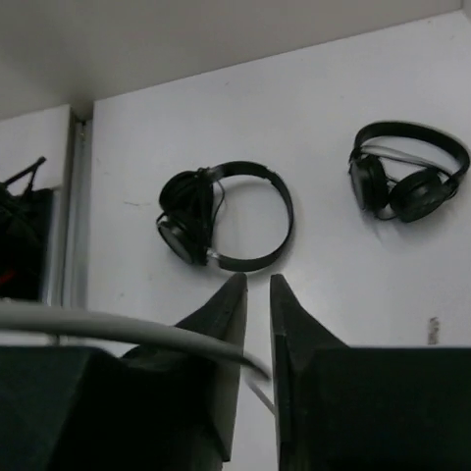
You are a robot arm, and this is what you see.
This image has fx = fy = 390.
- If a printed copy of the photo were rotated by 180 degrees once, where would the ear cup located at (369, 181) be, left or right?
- Left
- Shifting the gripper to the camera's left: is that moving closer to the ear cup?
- No
